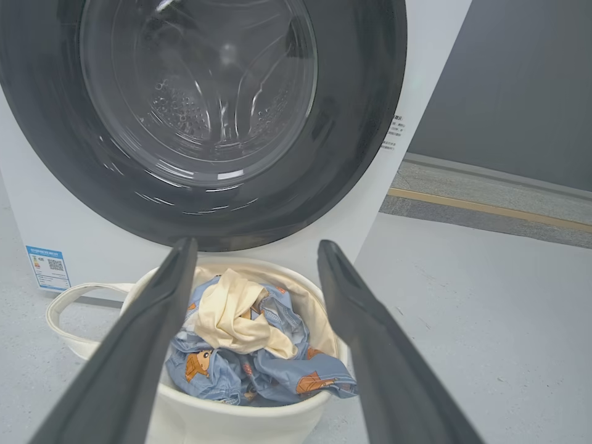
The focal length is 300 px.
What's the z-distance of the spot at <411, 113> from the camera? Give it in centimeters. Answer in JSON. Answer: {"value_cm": 41}
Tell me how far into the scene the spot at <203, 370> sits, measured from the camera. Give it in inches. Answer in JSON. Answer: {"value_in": 15}
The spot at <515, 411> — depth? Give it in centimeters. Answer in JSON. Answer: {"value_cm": 65}
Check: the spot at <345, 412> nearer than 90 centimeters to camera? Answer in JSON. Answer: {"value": true}
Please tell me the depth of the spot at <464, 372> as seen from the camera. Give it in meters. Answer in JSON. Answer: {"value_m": 0.70}
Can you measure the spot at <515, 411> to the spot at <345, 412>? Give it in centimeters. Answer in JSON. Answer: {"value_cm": 38}
